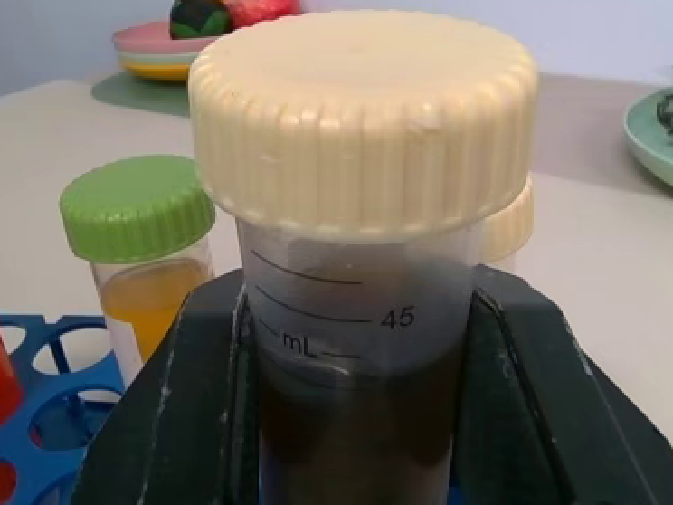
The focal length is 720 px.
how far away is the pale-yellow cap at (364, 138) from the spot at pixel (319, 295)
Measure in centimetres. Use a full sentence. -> Going straight from the spot at pixel (319, 295) to the pale-yellow cap at (364, 138) covers 1.8 cm.
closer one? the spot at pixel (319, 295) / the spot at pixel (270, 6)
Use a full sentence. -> Between the spot at pixel (319, 295) and the spot at pixel (270, 6), the one closer to the camera is the spot at pixel (319, 295).
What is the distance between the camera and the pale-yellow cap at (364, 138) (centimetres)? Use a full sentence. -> The pale-yellow cap at (364, 138) is at a depth of 6.1 cm.
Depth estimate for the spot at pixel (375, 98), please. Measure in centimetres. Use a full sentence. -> The spot at pixel (375, 98) is at a depth of 6.2 cm.
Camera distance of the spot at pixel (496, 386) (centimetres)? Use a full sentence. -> Relative to the camera, the spot at pixel (496, 386) sits at a depth of 7.3 cm.
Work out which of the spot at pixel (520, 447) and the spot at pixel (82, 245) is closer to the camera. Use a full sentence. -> Weighing the spot at pixel (520, 447) against the spot at pixel (82, 245) for camera distance, the nearer is the spot at pixel (520, 447).
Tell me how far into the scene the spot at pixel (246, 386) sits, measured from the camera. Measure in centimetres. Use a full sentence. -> The spot at pixel (246, 386) is at a depth of 7.0 cm.
